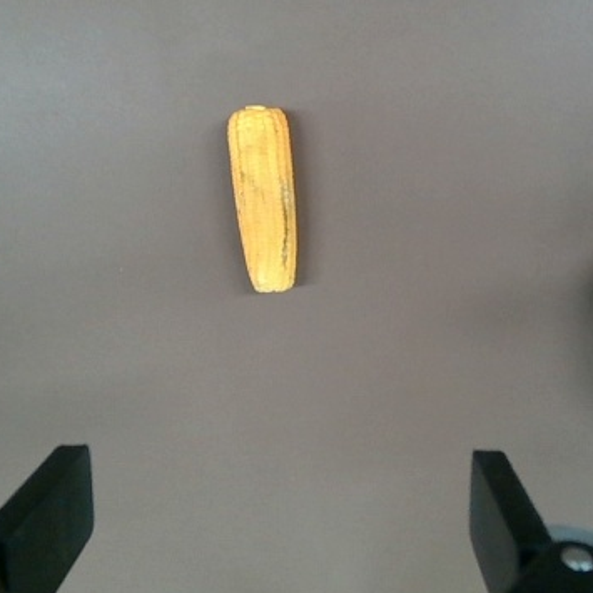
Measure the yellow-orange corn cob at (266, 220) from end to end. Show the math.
Physical size ≈ 15.5 cm
Opposite edges: (256, 105), (273, 291)
Size in pixels = sqrt((273 - 256)^2 + (291 - 105)^2) = 187 px
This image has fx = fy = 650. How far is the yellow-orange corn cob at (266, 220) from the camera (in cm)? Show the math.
Depth = focal length * physical size / size in pixels = 650 * 15.5 / 187 = 53.9 cm
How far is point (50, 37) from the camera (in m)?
0.542
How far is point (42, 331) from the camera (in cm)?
59.1
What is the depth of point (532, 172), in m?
0.562
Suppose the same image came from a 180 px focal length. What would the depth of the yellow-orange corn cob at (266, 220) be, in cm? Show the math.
Depth = focal length * physical size / size in pixels = 180 * 15.5 / 187 = 14.9 cm
